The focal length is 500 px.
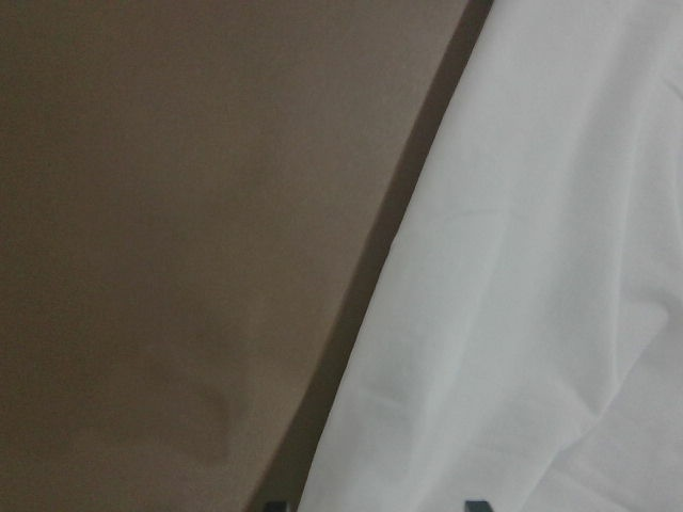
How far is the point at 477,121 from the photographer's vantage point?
223 mm

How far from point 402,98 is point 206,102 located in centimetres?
8.1

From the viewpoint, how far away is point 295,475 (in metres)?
0.186

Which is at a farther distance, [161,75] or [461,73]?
[461,73]

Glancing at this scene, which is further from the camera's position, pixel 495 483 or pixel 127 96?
pixel 495 483

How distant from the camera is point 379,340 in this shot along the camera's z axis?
19.9 centimetres

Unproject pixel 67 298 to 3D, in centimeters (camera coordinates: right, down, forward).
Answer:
(-8.5, 1.2, 15.4)

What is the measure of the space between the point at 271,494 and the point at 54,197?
0.414 feet

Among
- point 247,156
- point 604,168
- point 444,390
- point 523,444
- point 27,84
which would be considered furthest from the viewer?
point 604,168

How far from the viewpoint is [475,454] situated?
0.221 meters

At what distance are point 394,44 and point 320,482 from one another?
17.8cm

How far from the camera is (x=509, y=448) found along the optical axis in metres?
0.229

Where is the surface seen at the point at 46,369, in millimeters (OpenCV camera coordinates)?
(-90, 34, 151)

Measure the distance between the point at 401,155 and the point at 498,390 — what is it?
0.382ft

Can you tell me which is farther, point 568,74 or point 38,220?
point 568,74

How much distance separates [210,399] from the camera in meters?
0.173

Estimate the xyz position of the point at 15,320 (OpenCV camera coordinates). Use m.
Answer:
(-0.098, 0.018, 0.148)

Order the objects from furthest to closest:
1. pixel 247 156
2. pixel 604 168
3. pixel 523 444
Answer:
1. pixel 604 168
2. pixel 523 444
3. pixel 247 156

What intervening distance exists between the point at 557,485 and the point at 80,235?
0.239 meters

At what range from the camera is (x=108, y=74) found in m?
0.159

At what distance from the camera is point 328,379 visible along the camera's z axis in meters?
0.192

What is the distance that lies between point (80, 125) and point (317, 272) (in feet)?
0.306

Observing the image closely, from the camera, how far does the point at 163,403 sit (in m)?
0.166
